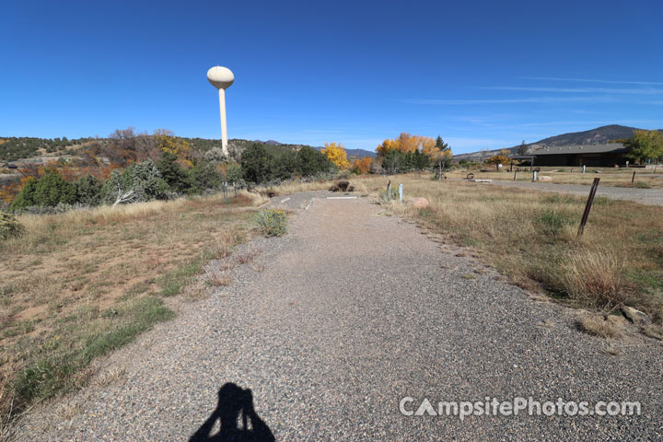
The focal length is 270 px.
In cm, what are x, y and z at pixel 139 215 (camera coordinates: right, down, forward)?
(-907, -24, 1261)

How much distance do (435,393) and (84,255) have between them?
8.84 m

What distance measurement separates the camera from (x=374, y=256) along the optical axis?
682 centimetres

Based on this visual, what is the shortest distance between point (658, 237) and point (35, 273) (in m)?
15.1

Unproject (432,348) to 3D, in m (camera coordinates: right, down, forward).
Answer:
(1.16, 1.47, 3.08)

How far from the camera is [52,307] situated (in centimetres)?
427

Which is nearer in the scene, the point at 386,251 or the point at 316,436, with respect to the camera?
the point at 316,436

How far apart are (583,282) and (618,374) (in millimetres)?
1961

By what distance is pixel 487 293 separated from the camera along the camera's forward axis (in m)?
4.53

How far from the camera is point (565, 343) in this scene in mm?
3070

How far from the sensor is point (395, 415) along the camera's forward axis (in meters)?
2.23

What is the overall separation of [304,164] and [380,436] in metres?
28.6

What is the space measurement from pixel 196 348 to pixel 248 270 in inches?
112

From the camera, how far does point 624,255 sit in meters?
5.63

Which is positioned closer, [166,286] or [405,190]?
[166,286]

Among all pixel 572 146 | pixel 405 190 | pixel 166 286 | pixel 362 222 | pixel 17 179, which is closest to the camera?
pixel 166 286

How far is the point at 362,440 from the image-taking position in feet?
6.67

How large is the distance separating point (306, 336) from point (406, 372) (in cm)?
130

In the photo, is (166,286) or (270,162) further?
(270,162)

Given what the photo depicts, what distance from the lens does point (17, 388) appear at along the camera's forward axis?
2449 mm

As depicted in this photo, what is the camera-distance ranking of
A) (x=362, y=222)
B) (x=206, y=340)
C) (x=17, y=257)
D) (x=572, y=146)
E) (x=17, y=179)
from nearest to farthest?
1. (x=206, y=340)
2. (x=17, y=257)
3. (x=362, y=222)
4. (x=17, y=179)
5. (x=572, y=146)

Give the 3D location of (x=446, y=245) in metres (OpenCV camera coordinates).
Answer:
(3.29, 0.70, 7.67)

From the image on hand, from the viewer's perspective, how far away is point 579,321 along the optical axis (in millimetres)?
3492
